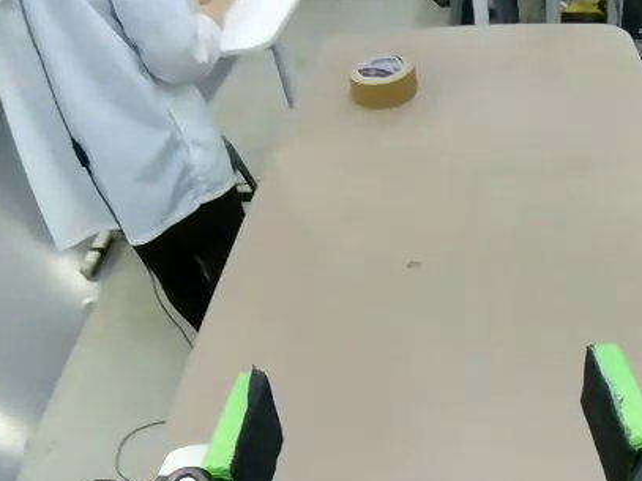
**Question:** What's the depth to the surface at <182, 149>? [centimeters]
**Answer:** 92.7 cm.

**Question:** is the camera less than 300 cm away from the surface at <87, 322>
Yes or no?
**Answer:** Yes.

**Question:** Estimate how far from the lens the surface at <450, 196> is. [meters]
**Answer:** 0.724 m.

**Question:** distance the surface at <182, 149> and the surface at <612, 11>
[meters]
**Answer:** 2.060 m.

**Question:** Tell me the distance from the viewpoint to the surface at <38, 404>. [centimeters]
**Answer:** 176.3 cm.

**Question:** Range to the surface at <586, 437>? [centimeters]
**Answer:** 47.2 cm.

